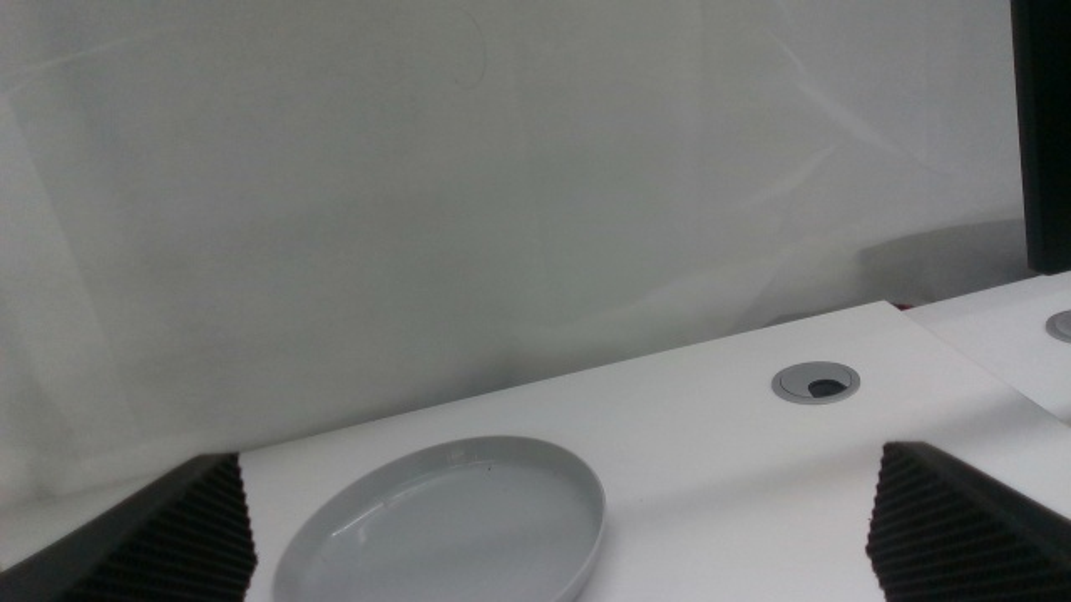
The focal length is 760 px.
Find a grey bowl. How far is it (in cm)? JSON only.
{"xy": [445, 519], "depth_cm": 46.1}
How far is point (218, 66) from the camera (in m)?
0.524
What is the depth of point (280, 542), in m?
0.484
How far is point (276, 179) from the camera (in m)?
0.554
